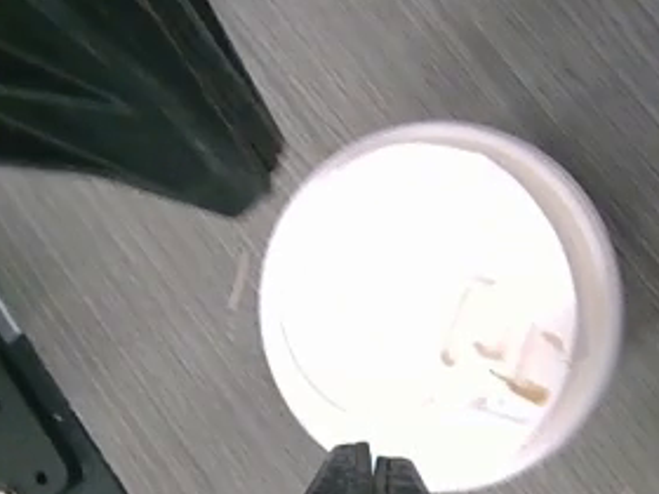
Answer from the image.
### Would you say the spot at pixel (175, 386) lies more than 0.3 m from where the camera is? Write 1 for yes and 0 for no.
1

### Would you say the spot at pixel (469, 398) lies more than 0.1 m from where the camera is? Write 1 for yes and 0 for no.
1

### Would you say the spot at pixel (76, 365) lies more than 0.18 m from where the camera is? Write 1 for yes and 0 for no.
1

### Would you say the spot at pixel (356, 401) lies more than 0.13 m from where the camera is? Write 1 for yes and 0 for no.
1

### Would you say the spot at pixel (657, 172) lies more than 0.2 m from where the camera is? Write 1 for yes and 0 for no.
1

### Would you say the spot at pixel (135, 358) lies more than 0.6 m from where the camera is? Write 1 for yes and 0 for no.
0

